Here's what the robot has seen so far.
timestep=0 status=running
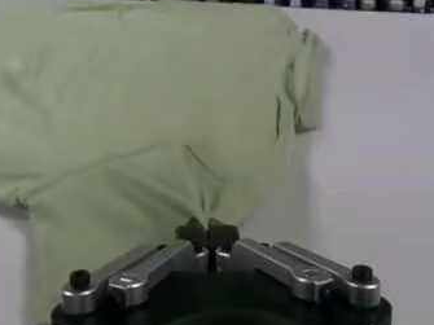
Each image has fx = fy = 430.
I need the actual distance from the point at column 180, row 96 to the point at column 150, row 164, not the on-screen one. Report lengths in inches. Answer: 5.1
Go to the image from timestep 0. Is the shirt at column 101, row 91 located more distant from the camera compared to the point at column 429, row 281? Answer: yes
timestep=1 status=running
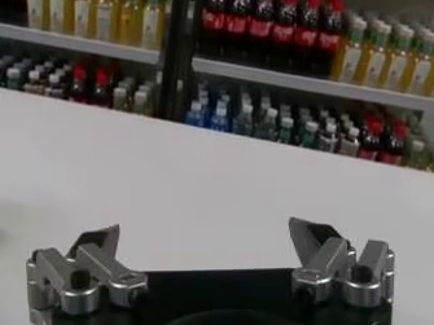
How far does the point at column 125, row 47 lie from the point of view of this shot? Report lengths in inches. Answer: 51.1
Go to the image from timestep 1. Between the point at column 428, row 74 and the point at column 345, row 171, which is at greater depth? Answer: point at column 428, row 74
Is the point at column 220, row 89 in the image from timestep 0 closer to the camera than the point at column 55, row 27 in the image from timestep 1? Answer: yes
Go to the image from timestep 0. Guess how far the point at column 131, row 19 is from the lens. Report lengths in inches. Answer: 24.4
